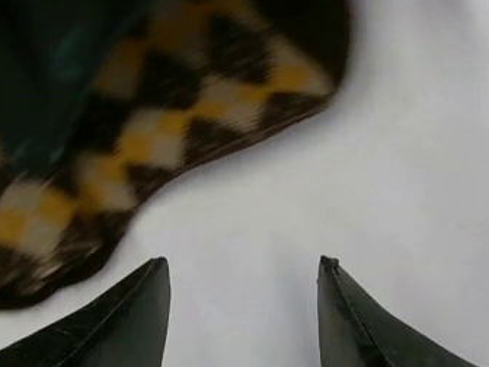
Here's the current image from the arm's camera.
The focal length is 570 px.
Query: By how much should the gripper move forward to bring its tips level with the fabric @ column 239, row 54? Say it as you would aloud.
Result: twelve centimetres
